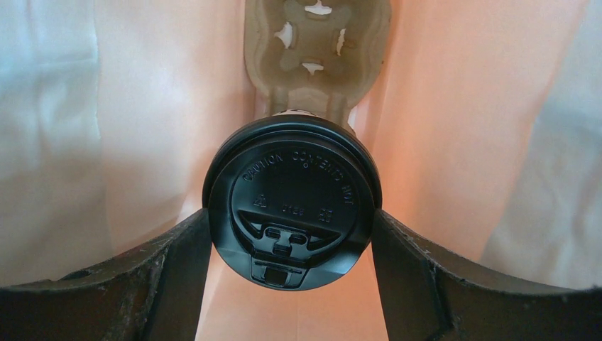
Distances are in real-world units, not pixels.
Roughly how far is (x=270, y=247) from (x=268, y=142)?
50 mm

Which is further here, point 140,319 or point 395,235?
point 395,235

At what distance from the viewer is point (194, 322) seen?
116mm

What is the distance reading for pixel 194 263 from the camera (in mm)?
115

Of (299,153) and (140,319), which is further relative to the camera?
(299,153)

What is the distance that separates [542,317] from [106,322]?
8.0 cm

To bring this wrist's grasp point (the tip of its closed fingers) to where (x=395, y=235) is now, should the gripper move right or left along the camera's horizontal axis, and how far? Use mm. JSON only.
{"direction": "right", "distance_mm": 38}

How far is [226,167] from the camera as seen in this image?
134 millimetres

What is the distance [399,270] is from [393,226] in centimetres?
1.7

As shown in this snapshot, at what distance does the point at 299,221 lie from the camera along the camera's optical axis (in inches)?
5.55

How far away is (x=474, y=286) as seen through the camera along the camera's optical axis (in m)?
0.06

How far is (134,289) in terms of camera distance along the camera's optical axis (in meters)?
0.07

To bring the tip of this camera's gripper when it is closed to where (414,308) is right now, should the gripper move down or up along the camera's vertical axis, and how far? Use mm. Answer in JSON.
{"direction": "down", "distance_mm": 21}

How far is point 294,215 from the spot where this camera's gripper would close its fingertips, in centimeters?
0.9

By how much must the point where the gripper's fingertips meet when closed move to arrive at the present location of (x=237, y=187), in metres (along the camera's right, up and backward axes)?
(-0.024, 0.014, 0.012)

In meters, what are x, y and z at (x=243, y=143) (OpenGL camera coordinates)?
(-0.025, 0.013, -0.133)

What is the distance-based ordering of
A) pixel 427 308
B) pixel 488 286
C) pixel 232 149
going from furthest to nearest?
pixel 232 149, pixel 427 308, pixel 488 286

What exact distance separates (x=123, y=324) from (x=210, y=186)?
0.08 metres

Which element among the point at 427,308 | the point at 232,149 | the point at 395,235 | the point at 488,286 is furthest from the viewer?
the point at 232,149

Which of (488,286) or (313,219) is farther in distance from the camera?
(313,219)

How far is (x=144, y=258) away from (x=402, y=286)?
0.08m

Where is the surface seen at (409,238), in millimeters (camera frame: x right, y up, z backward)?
(37, -23, -105)

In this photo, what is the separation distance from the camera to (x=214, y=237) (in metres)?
0.14

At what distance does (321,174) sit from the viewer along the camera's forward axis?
13.4 centimetres

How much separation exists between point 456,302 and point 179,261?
8.1 cm

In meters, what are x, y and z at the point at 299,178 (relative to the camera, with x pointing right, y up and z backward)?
(-0.001, -0.003, -0.135)

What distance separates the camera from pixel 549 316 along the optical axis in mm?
47
